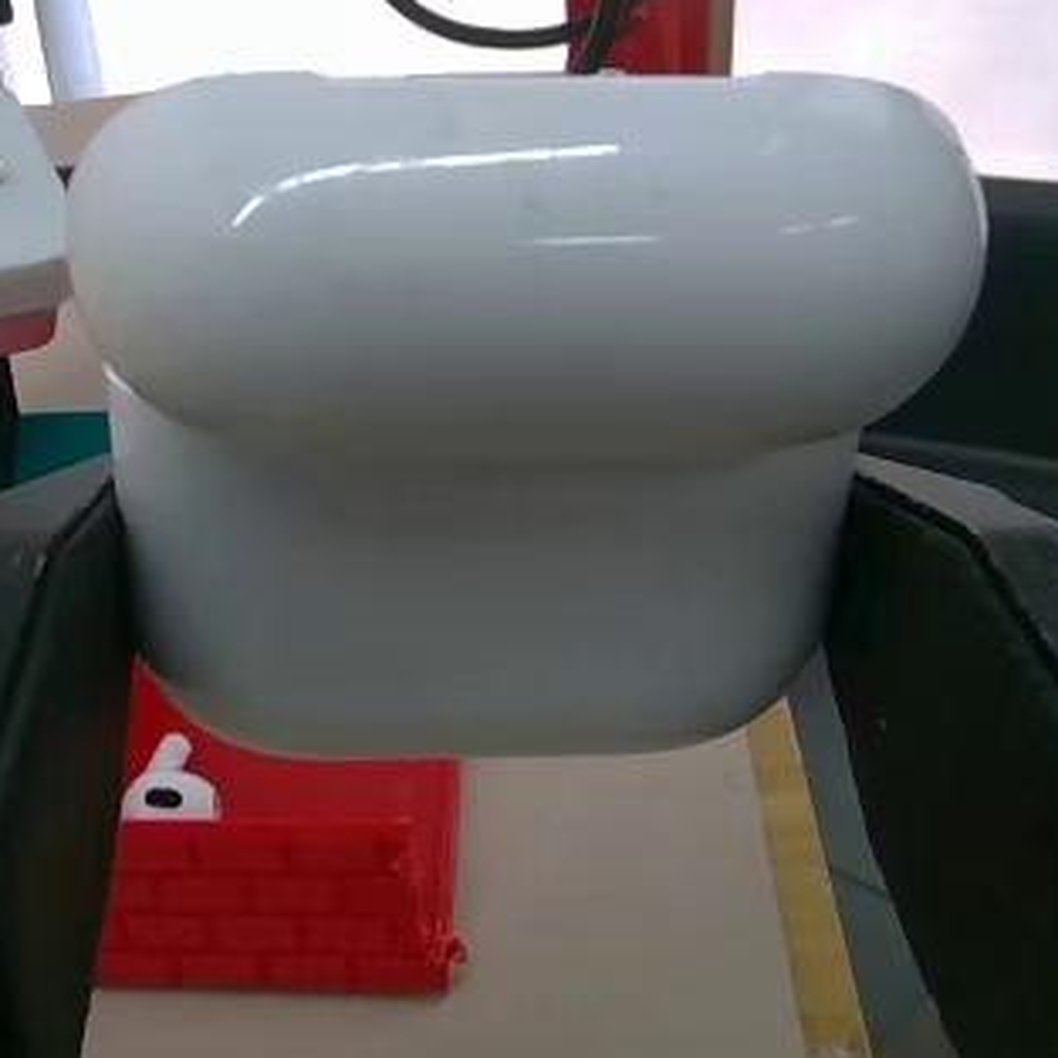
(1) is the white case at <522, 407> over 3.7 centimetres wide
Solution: yes
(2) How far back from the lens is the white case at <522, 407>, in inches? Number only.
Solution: 3.0
